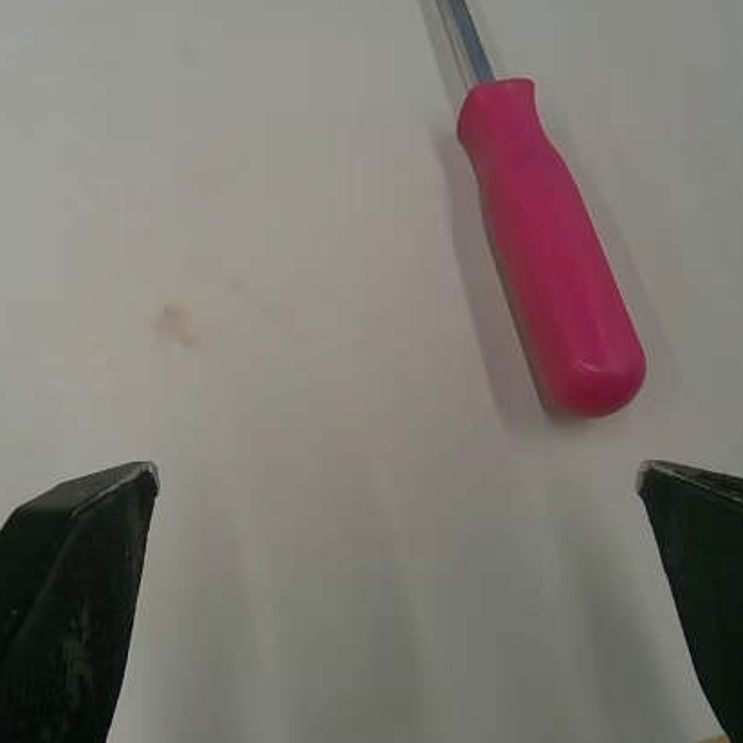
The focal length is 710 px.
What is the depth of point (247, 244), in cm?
17.9
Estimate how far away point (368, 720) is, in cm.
14.6
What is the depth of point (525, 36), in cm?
20.4
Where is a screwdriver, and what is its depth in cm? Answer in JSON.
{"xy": [540, 269], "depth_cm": 16.4}
